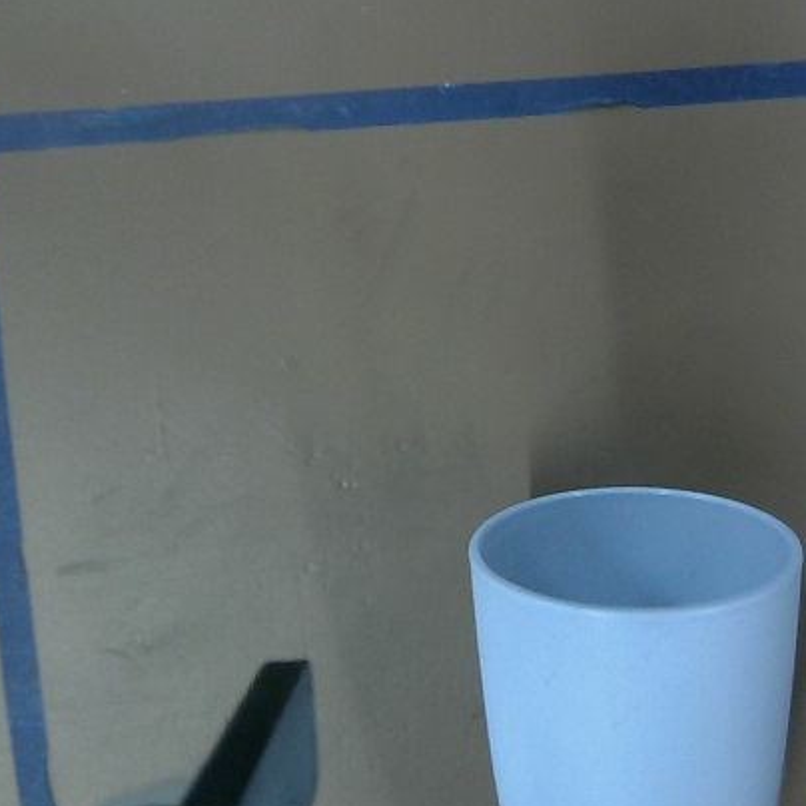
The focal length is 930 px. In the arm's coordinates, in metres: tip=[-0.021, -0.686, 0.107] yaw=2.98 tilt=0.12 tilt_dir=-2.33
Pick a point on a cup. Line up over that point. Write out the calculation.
Cup: at (593, 563)
Where the gripper would land: (574, 624)
Error right in the picture ≈ 0.013 m
Error up in the picture ≈ -0.004 m
Picture right, in the arm's axes = (cos(yaw), sin(yaw)) = (cos(2.98), sin(2.98)) = (-0.987, 0.161)
Picture up, in the arm's axes = (-sin(yaw), cos(yaw)) = (-0.161, -0.987)
Move = error right * picture right + error up * picture up = 0.013 * (-0.987, 0.161) + (-0.004) * (-0.161, -0.987) = (-0.012, 0.006) m
Target = tip + move = (-0.021, -0.686) + (-0.012, 0.006) = (-0.033, -0.680) m
Distance to move = sqrt((-0.012)^2 + 0.006^2) = 0.013 m
Already lined up (within 0.02 m)? 0.013 < 0.02, so yes
